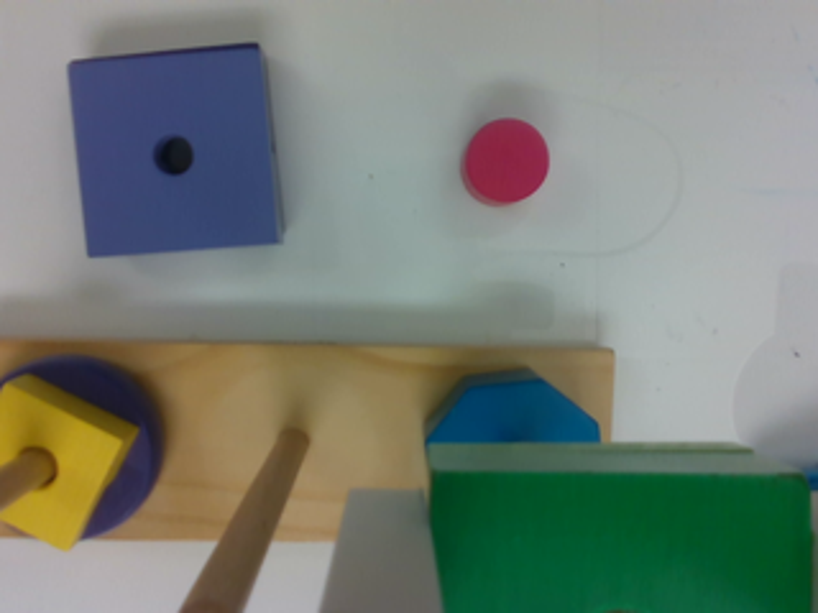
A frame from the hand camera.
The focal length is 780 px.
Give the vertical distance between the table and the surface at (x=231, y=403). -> 1.8 cm.
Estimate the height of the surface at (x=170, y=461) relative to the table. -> 1.8 cm.
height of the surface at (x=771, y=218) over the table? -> 0.0 cm.
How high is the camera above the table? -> 35.4 cm.
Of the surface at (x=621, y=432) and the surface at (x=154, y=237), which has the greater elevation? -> The surface at (x=154, y=237).
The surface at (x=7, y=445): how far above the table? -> 5.4 cm.
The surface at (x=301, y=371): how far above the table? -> 1.8 cm.
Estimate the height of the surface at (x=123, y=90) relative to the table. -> 2.6 cm.
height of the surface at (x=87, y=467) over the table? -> 5.4 cm.
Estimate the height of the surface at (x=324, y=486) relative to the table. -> 1.7 cm.
